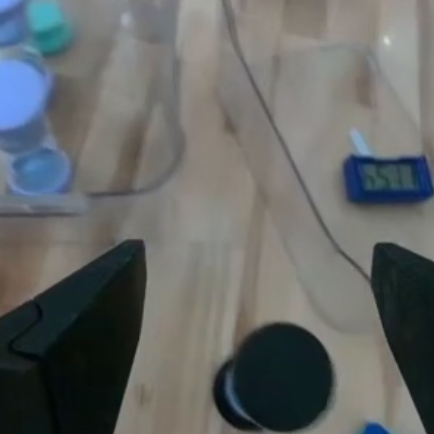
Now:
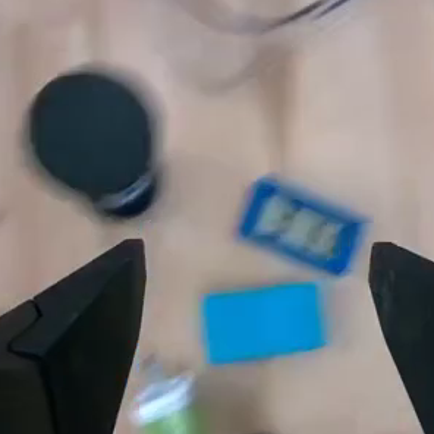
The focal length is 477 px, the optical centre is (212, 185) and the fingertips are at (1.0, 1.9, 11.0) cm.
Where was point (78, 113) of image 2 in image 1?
[277, 358]
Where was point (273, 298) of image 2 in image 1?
out of view
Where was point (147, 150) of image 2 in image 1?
[325, 401]
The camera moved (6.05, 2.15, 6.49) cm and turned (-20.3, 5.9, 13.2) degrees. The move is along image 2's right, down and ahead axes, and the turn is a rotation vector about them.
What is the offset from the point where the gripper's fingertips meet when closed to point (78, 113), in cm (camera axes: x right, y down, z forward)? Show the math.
Same point in image 1: (277, 358)
Lens distortion: small
Without the rotation = (277, 358) rotated by (20.3, -5.9, -13.2) degrees = (242, 170)
Shift in x = 242 - 78 = 164 px
Pixels from centre = 242 - 212 = 30 px
Depth = (focal length * move right - pixels from centre * move ahead) / shift = (477 * 6.05 - 30 * 6.49) / 164 = (2885.85 - 194.7) / 164 = 2691.15 / 164 = 16.4 cm
Right of the camera = (x - centre x) * depth / focal length = (78 - 212) * 16.4 / 477 = -4.6 cm
Down from the camera = (y - centre y) * depth / focal length = (113 - 185) * 16.4 / 477 = -2.5 cm
From the fingertips = (right, down, depth) - fingertips = (-4.6, -2.5, 16.4) - (1.0, 1.9, 11.0) = (-5.6, -4.4, 5.4) cm
Would closing now pinch that exact spot? no
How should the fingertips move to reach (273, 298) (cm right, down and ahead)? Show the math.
Same point in image 1: out of view, so can't triangulate
Estimated depth ~ 24.7 cm
Right of the camera = (x - centre x) * depth / focal length = (273 - 212) * 24.7 / 477 = 3.2 cm
Down from the camera = (y - centre y) * depth / focal length = (298 - 185) * 24.7 / 477 = 5.9 cm
From the fingertips = (right, down, depth) - fingertips = (3.2, 5.9, 24.7) - (1.0, 1.9, 11.0) = (2.2, 4.0, 13.7) cm
Would closing now pinch that exact spot? no
